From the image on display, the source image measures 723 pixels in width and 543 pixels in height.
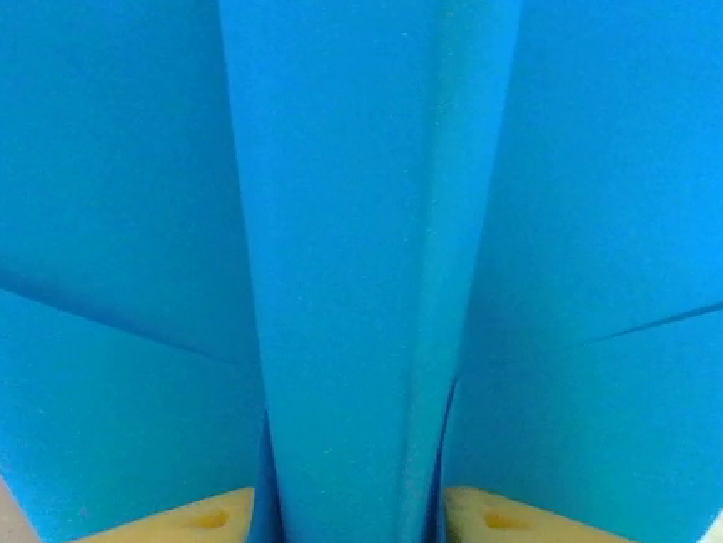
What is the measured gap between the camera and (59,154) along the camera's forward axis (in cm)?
7.9

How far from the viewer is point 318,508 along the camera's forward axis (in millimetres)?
74

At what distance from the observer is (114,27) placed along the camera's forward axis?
0.077 m

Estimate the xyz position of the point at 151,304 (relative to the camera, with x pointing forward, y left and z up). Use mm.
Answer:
(80, 26, -4)

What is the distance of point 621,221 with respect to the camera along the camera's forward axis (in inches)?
3.11

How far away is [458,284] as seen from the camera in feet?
0.246

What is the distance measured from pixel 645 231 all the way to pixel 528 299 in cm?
1.6

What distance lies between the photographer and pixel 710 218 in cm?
7.9

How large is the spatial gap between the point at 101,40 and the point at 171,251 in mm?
26

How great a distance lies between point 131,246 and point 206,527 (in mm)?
35

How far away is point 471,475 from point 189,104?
0.188 ft

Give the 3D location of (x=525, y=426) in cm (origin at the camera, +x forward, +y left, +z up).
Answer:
(8.2, -2.0, -1.9)

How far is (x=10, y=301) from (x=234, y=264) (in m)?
0.028

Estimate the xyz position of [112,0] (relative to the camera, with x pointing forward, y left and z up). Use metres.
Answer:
(0.076, 0.029, 0.032)

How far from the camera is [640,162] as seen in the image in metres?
0.078

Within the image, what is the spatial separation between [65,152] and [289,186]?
34 mm

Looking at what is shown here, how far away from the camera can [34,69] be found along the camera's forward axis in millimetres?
78

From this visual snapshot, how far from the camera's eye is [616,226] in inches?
3.12
